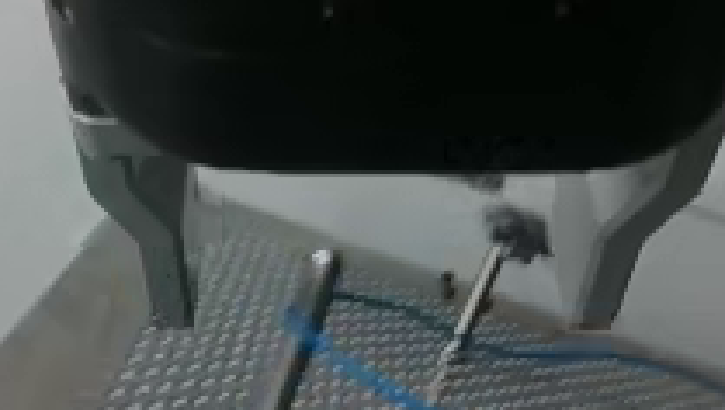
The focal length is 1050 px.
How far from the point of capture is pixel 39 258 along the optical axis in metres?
1.356

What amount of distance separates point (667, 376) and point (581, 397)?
5.05 inches

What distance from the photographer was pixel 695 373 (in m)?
0.844

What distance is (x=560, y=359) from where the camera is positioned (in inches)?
30.31

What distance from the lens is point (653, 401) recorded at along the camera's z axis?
75.6 centimetres

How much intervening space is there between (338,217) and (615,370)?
1.850 ft

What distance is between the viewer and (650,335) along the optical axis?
1.368m

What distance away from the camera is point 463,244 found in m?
1.303

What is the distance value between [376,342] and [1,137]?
2.590 feet

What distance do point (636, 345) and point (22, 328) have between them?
20.00 inches

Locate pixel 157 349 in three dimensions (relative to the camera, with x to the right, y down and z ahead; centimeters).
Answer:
(-11.3, 7.9, 57.1)

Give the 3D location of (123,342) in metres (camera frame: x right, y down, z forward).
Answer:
(-0.131, 0.075, 0.566)

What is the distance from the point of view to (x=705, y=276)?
4.379 feet

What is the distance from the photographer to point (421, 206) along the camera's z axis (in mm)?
1291

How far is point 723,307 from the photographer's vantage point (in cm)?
134.7

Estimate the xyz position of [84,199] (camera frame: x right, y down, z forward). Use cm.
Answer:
(-35.3, -0.7, 132.5)
